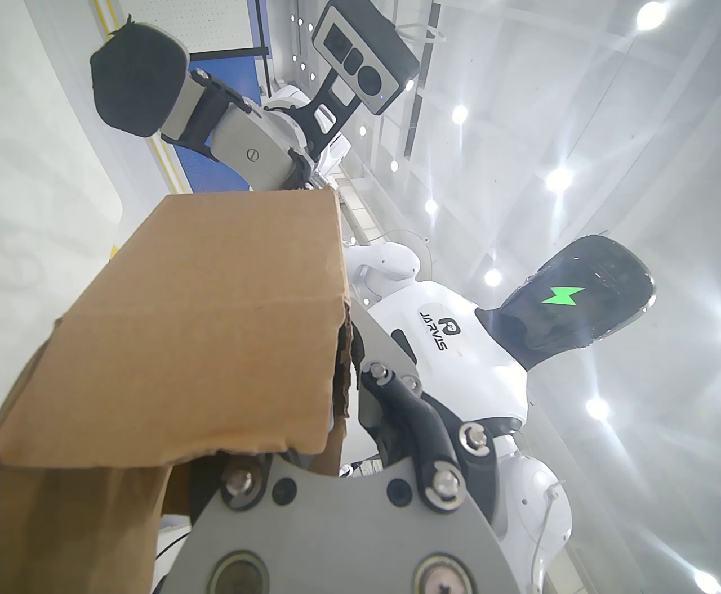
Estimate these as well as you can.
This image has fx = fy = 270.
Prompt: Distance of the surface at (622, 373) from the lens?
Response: Approximately 2.53 metres.

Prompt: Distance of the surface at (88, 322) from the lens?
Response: Approximately 0.06 metres.

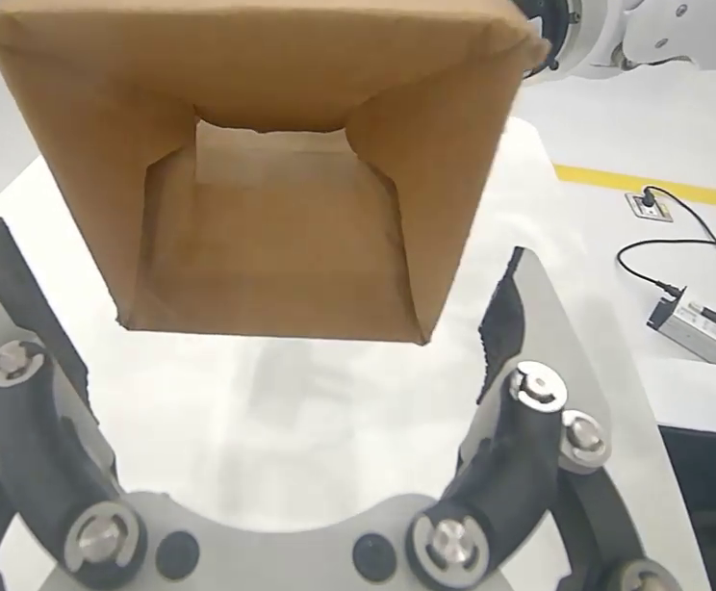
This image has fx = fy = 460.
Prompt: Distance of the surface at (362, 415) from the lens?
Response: Approximately 0.34 metres.

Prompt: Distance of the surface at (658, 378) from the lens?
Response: Approximately 0.74 metres.

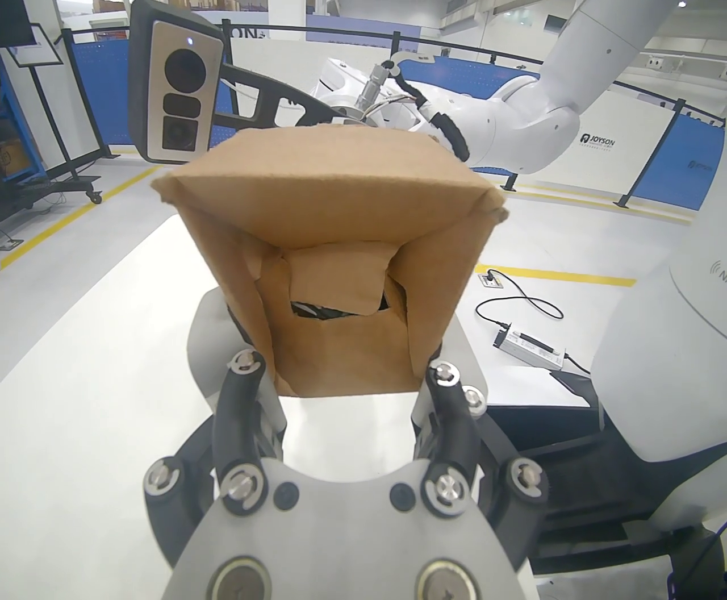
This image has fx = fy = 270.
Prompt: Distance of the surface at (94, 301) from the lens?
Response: Approximately 0.40 metres.

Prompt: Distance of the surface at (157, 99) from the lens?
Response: Approximately 0.12 metres.

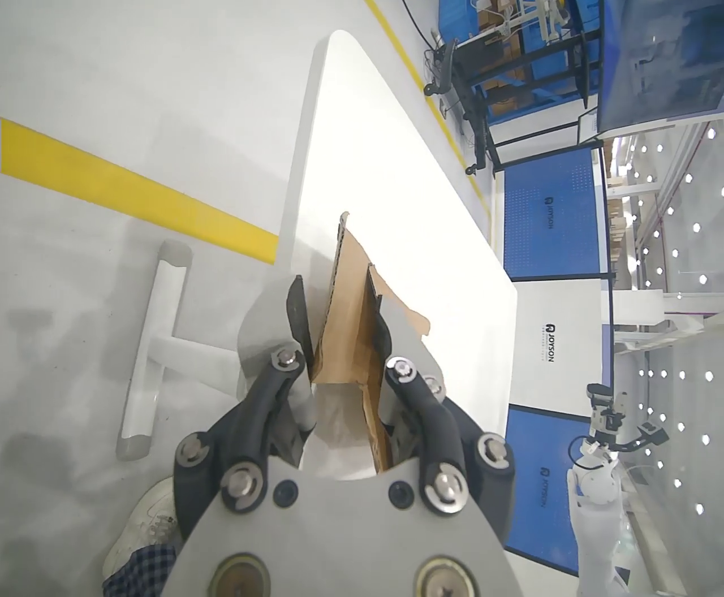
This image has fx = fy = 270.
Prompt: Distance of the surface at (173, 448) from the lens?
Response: Approximately 0.63 metres.

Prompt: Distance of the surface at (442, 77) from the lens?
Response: Approximately 1.73 metres.

